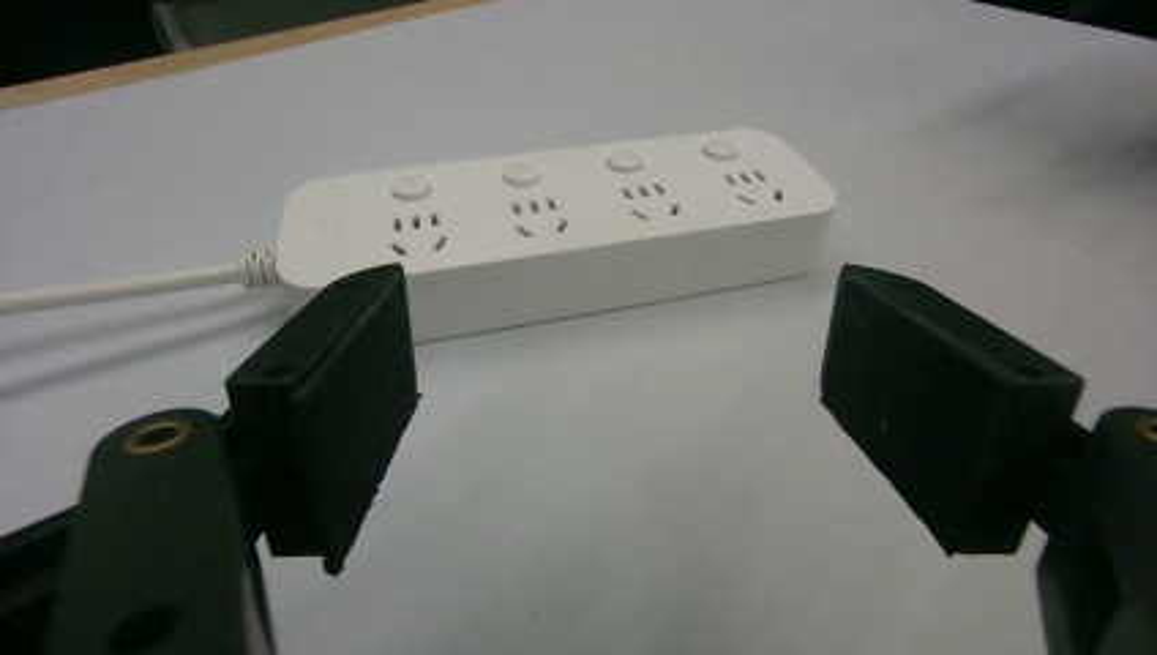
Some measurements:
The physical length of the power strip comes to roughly eight inches.
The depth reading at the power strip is eight inches.
